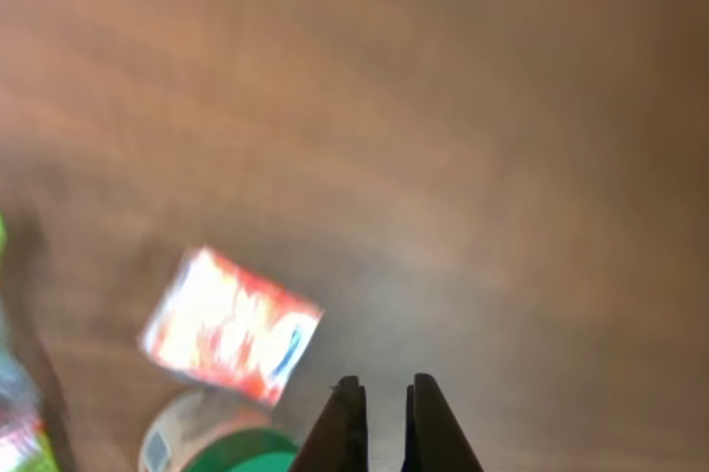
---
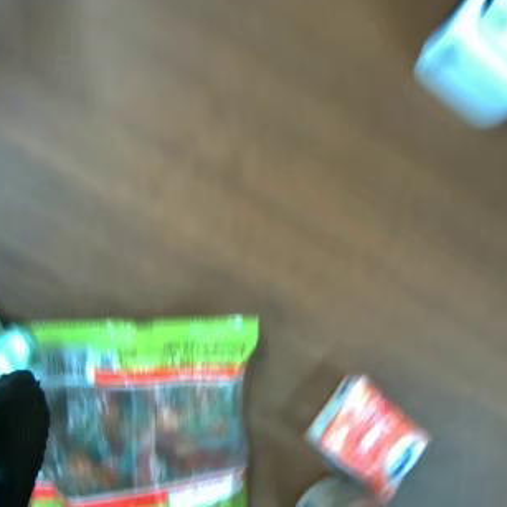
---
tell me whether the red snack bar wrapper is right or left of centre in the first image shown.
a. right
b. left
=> b
